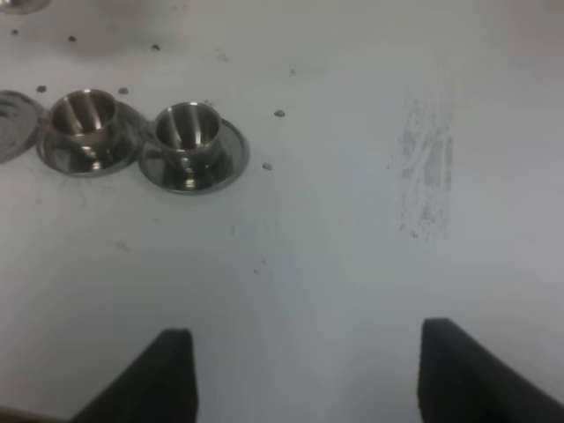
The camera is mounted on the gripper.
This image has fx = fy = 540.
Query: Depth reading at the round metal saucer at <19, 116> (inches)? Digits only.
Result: 19.5
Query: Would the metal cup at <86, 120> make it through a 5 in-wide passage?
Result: yes
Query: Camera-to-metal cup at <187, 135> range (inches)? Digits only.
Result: 18.4
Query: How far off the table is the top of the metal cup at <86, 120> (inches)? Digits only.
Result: 1.6
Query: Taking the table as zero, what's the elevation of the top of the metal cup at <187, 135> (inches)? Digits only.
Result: 1.7
